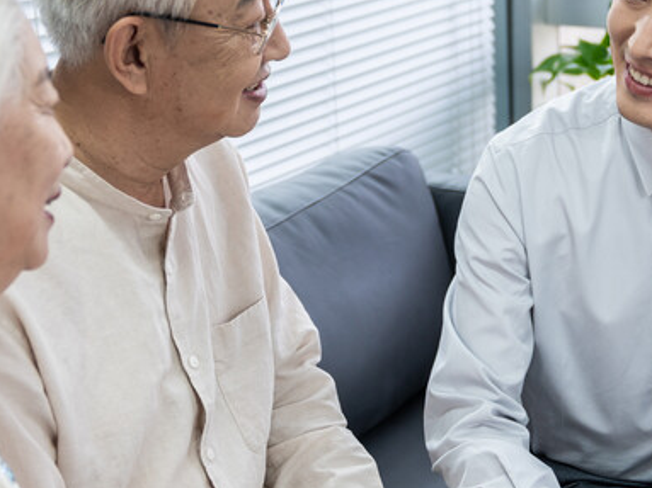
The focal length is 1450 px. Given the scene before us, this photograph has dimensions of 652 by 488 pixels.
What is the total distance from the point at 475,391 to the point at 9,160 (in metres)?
0.94

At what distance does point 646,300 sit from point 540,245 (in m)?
0.16

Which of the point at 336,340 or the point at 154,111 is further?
the point at 336,340

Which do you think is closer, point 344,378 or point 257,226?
point 257,226

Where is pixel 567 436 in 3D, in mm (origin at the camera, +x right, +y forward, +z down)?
(336, 1997, 268)

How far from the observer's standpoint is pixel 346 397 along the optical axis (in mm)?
2267

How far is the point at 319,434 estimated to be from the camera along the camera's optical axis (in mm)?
1790

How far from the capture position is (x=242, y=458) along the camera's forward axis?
66.1 inches

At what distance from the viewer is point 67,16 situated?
4.94 feet

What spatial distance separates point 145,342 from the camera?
5.08 feet

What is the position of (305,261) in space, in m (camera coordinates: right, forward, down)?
(-0.03, 2.28, 0.03)

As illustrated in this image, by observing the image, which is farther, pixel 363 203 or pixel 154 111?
pixel 363 203

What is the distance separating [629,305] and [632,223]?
0.36 ft

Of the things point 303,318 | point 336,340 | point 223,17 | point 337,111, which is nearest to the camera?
point 223,17

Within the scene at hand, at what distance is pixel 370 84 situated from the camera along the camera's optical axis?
304 cm

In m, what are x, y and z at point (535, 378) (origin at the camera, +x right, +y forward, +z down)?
(0.29, 2.00, 0.19)

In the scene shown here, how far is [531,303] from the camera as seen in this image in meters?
1.95

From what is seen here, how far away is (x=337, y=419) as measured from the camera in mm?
1834

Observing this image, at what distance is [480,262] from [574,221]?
14 centimetres

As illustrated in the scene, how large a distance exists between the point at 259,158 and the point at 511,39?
3.41 ft

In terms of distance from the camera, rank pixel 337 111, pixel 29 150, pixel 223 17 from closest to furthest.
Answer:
1. pixel 29 150
2. pixel 223 17
3. pixel 337 111

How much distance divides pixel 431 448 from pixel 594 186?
41 cm

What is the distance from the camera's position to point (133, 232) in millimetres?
1563
